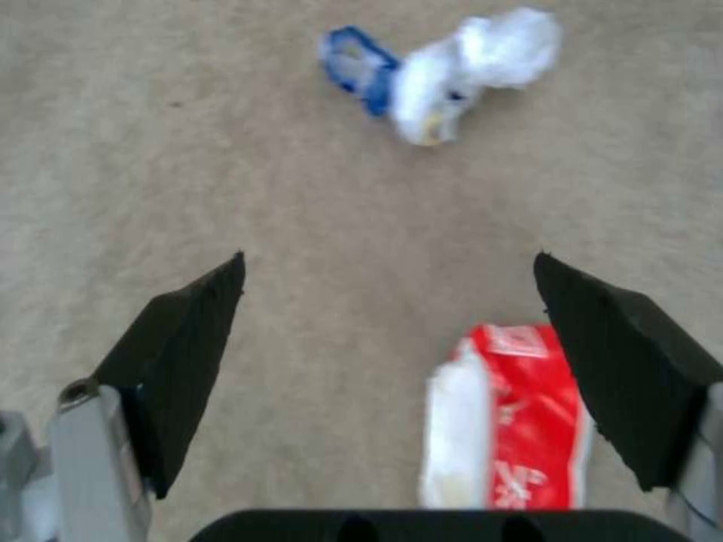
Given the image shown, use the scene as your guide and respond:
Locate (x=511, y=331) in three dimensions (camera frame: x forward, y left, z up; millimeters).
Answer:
(252, -105, -31)

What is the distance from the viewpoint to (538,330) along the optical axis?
0.829 ft

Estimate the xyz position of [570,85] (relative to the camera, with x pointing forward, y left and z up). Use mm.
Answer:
(310, -181, 122)

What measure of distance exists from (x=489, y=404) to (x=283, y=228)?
0.657 feet

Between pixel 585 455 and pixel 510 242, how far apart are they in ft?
0.412

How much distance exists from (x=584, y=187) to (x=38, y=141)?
1.760 feet

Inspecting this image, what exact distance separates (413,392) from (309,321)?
3.74 inches

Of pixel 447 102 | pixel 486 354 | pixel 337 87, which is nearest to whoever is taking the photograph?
pixel 486 354

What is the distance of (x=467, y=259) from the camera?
0.969 ft

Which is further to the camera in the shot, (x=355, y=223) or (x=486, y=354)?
(x=355, y=223)

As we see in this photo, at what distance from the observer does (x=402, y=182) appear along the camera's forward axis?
0.315 metres

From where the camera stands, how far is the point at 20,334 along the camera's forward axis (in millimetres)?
343

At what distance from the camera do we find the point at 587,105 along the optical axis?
0.305m

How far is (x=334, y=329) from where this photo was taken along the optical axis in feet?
0.985

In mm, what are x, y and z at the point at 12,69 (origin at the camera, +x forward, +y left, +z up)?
(406, 394, 172)

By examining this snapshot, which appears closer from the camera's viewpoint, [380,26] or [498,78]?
[498,78]

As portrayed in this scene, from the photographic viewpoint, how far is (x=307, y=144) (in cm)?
33.4

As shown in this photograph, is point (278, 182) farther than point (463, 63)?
Yes

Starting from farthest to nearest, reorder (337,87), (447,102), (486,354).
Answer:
(337,87), (447,102), (486,354)

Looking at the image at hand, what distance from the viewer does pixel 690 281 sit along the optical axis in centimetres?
26.9

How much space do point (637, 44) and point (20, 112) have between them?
618 mm

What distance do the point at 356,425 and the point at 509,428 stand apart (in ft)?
0.370

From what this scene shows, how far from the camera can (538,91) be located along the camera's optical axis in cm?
31.3
